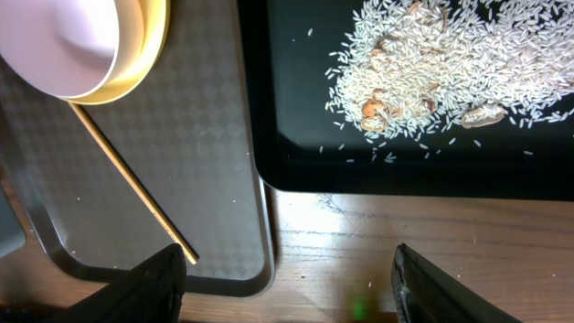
A string stretched from point (174,71) to point (142,99) would measure 0.045 m.
Measured from the camera, point (368,88) is 0.228 m away.
Seen from the camera, point (142,99) lies at a depth of 0.275 m.
Point (217,241) lies at roughly 0.318 m from the camera.
Of the pair point (284,291) and point (174,71), the one farther out is point (284,291).
The depth of point (18,103) is 0.305 m.
